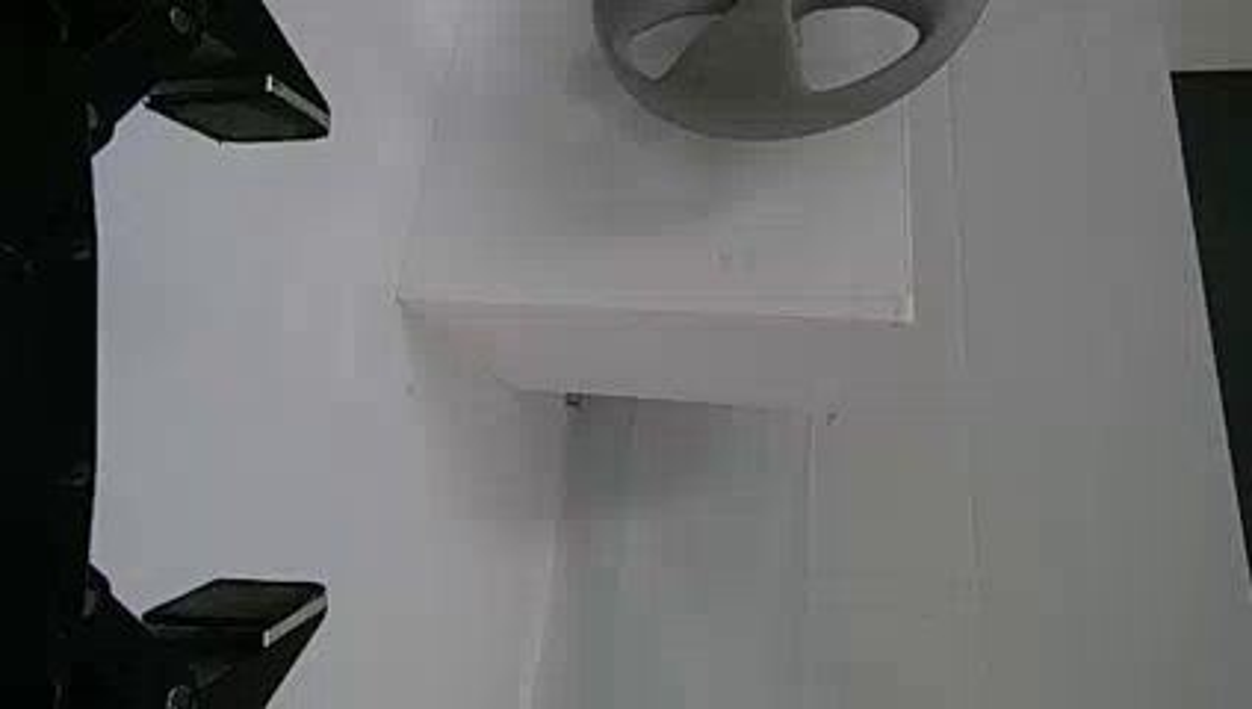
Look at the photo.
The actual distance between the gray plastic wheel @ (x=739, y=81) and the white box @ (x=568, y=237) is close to 17.6 centimeters.
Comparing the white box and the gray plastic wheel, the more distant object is the white box.
